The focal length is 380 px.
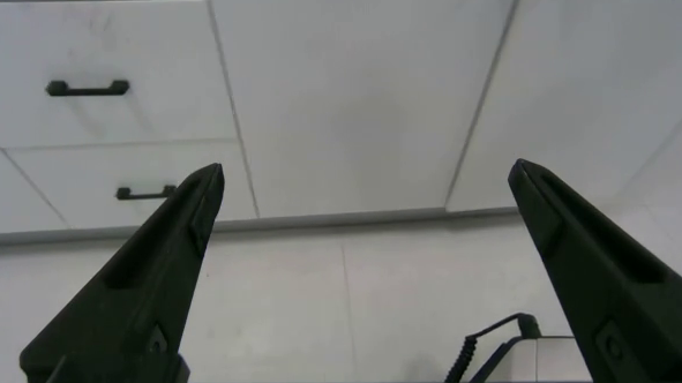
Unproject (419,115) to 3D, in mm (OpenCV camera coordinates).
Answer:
(129, -122, 622)

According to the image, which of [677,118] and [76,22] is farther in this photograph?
[677,118]

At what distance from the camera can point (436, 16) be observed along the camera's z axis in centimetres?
50.4

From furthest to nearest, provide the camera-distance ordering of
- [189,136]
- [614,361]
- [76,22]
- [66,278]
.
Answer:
[66,278], [189,136], [76,22], [614,361]

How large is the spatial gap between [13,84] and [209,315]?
0.480 m

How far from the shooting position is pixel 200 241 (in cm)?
11.1

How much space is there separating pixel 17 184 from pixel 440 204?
76.6 cm

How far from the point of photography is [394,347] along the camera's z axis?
0.707 m

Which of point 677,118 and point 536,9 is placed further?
point 677,118

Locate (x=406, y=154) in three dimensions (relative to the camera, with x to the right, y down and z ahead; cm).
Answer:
(11.9, -6.5, 68.0)

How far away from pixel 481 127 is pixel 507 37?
15.5cm

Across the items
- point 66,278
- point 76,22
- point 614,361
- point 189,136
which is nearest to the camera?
point 614,361

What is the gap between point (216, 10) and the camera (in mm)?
472

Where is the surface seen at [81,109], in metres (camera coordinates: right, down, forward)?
(-0.373, -0.119, 0.555)

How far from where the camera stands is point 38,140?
0.590 metres

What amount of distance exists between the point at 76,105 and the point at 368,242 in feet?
1.934

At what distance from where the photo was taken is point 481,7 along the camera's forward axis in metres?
0.503

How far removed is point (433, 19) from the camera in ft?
1.659

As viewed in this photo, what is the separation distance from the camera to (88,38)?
1.592ft

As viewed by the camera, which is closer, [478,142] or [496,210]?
[478,142]

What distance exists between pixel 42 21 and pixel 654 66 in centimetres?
84.3

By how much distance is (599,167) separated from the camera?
2.413ft

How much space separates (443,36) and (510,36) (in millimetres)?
92
